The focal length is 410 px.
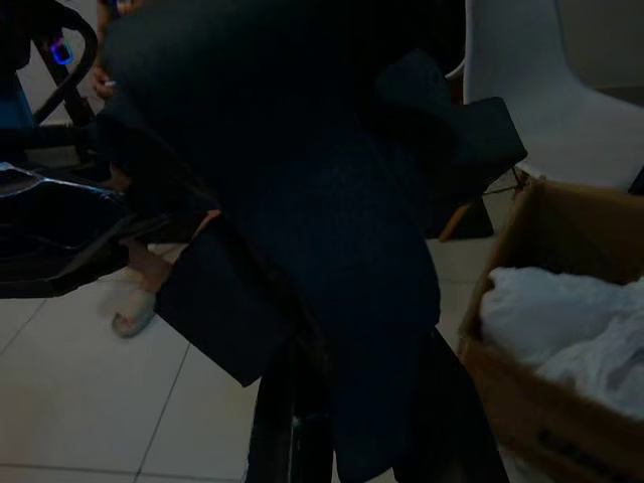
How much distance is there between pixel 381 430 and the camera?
2.60 inches

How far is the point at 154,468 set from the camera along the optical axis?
852mm

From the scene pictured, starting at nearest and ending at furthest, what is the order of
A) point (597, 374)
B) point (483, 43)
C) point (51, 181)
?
1. point (51, 181)
2. point (597, 374)
3. point (483, 43)

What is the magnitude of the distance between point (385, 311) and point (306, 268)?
14 millimetres

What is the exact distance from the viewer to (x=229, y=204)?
2.45 inches

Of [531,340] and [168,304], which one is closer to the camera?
[168,304]

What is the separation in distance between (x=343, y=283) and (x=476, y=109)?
5.0 centimetres

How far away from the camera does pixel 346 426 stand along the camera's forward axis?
0.215 ft

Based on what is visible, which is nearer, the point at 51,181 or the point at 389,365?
the point at 389,365

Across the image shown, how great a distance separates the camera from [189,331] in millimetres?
82

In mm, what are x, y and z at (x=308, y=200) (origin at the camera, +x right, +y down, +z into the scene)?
(-2, -5, 61)

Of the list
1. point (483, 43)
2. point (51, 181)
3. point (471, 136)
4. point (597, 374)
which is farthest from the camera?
point (483, 43)

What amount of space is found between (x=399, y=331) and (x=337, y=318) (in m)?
0.010

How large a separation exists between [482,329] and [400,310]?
0.378 metres

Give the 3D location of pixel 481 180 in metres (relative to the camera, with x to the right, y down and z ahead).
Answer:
(0.033, -0.011, 0.085)

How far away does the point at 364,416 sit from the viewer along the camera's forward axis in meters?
0.065

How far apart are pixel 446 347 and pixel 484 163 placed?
0.036m

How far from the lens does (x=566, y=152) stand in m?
0.876

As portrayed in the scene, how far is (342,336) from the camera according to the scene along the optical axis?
0.203 ft

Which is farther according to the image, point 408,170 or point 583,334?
point 583,334

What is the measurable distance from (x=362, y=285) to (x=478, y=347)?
14.47 inches

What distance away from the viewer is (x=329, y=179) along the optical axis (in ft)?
0.198

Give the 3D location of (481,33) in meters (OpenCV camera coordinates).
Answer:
(0.347, -0.433, 0.896)
